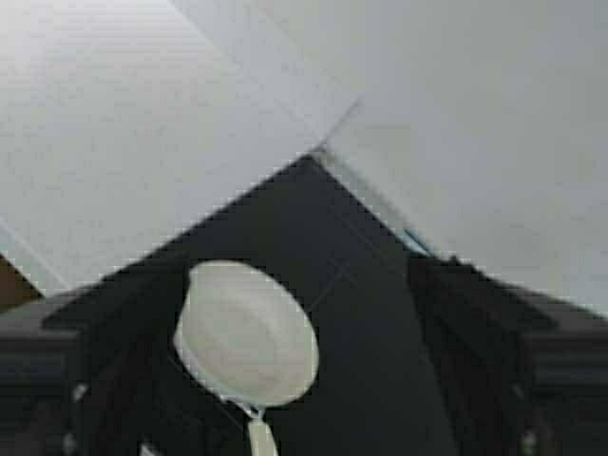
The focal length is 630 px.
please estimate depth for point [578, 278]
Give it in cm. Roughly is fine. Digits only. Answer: 101
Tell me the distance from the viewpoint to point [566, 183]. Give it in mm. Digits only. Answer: 966
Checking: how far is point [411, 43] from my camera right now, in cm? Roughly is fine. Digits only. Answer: 98
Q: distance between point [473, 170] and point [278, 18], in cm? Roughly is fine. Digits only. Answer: 41
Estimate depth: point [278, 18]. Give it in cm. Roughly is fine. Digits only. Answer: 104
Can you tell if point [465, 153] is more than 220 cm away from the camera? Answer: no
